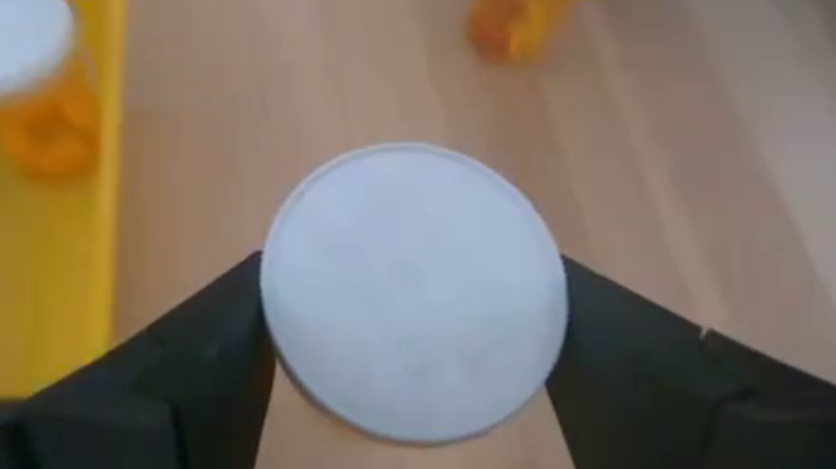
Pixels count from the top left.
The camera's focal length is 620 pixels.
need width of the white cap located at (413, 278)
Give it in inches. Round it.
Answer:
2 in
